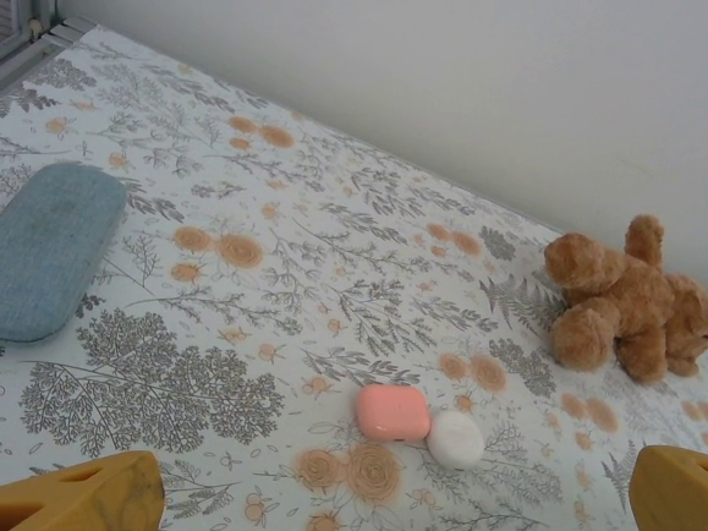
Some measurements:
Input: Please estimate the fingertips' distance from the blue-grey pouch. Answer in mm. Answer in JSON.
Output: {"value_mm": 316}
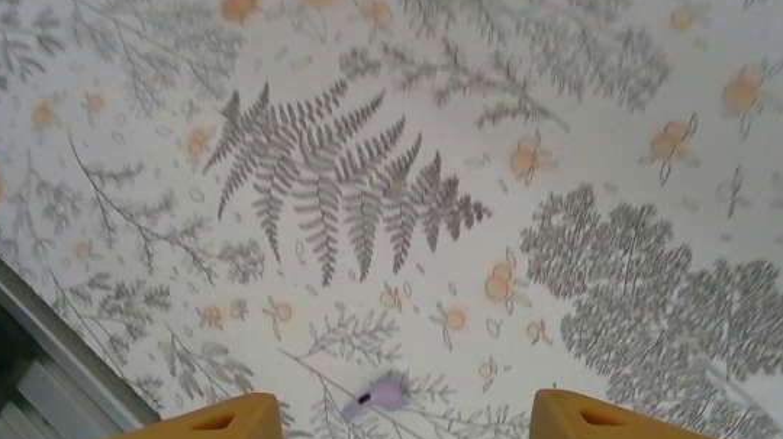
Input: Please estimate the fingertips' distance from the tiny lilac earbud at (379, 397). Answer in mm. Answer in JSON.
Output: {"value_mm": 185}
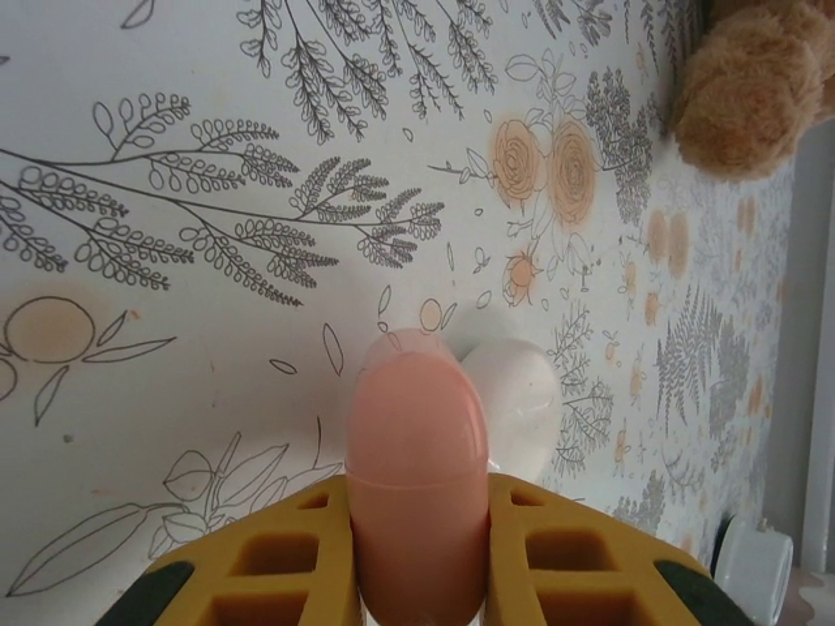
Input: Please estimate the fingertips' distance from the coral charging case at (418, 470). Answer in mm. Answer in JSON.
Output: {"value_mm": 27}
